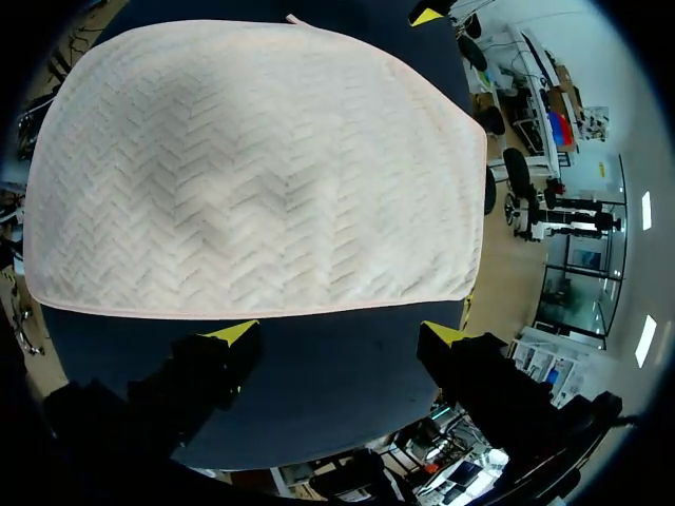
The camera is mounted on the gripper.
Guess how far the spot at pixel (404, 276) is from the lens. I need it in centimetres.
26.8 centimetres
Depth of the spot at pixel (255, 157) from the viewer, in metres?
0.179 metres
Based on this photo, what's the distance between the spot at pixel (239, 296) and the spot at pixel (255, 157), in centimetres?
12.9 centimetres
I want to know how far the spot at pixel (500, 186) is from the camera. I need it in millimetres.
1709 millimetres
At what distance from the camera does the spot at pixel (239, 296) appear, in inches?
7.4 inches
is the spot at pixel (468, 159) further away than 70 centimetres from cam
Nope
